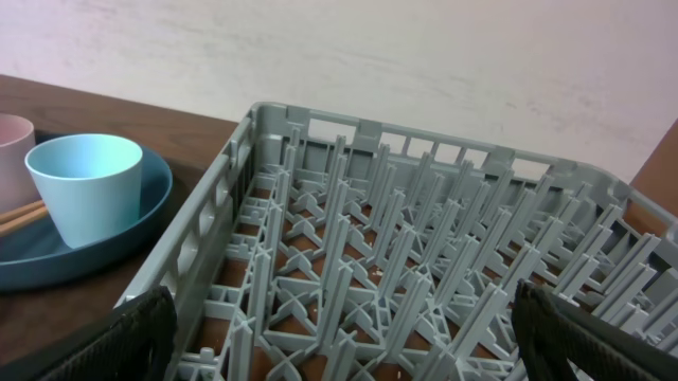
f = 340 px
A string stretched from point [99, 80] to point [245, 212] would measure 16 inches.
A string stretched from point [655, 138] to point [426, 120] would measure 16 inches.
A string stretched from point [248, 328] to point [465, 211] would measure 13 inches.
